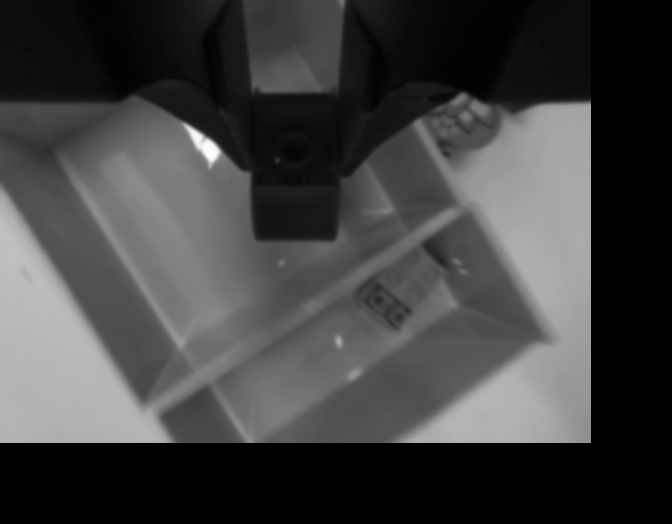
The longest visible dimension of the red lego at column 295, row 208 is 2.2 in.
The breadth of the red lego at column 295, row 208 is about 1.2 in.
